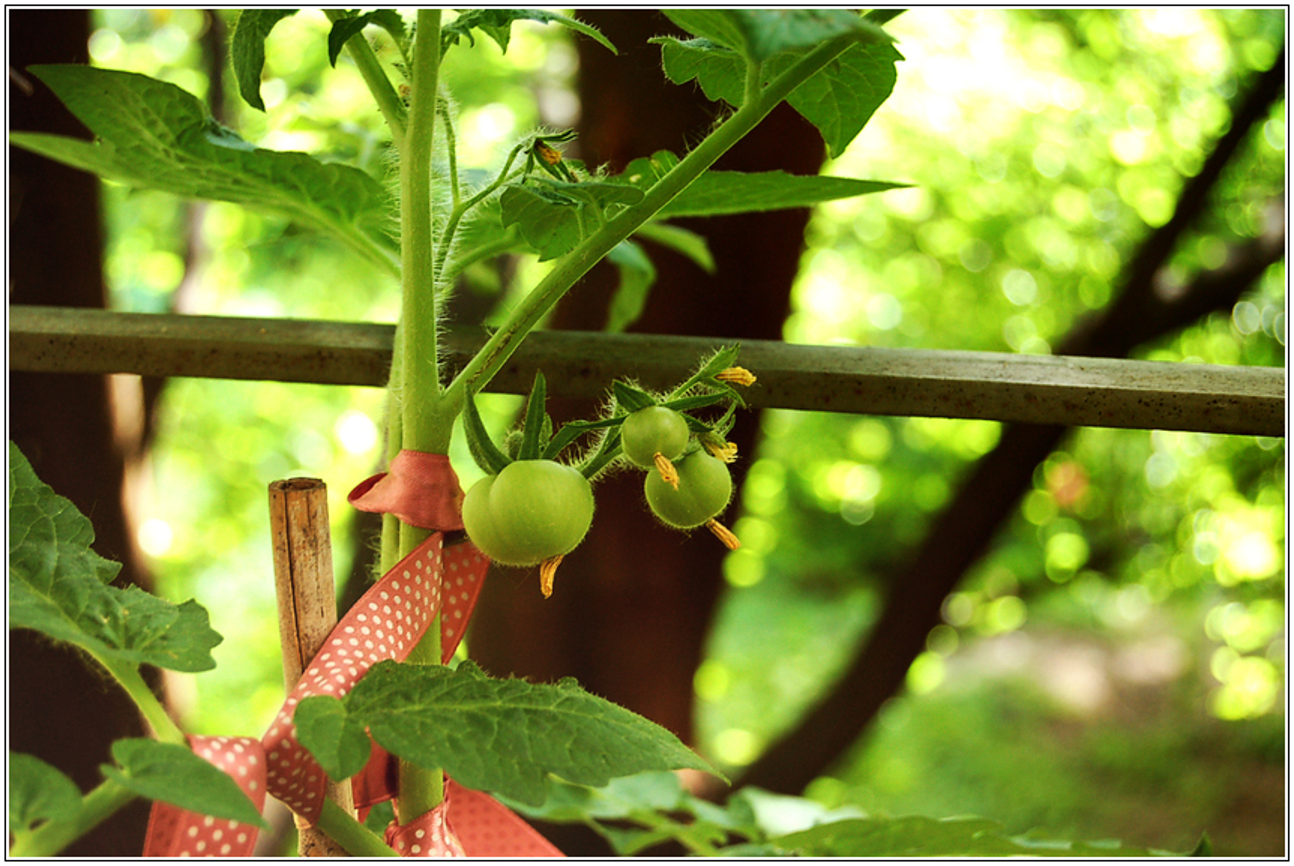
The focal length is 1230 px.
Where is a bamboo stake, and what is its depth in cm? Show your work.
Position in the image: (303, 608)
Edges: (294, 479), (321, 854)
Span in pixels = sqrt((321 - 294)**2 + (854 - 479)**2) = 376 px
Actual span ~ 10.2 cm
Depth = focal length * actual span / span in pixels = 1230 * 10.2 / 376 = 33.4 cm
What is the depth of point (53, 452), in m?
0.615
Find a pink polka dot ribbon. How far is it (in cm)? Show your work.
Position in the image: (343, 671)
Edges: (249, 854), (460, 488)
Span in pixels = sqrt((460 - 249)**2 + (854 - 488)**2) = 422 px
Actual span ~ 10.9 cm
Depth = focal length * actual span / span in pixels = 1230 * 10.9 / 422 = 31.8 cm
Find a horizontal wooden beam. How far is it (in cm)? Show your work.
Position in the image: (676, 360)
Edges: (9, 333), (1279, 396)
Span in pixels = sqrt((1279 - 9)**2 + (396 - 333)**2) = 1272 px
Actual span ~ 42.6 cm
Depth = focal length * actual span / span in pixels = 1230 * 42.6 / 1272 = 41.2 cm
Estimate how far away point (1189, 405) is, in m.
0.383
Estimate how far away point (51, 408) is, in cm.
61.1
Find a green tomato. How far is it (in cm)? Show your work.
Position in the image: (529, 512)
Edges: (463, 526), (592, 499)
Span in pixels = sqrt((592 - 463)**2 + (526 - 499)**2) = 132 px
Actual span ~ 3.2 cm
Depth = focal length * actual span / span in pixels = 1230 * 3.2 / 132 = 29.8 cm
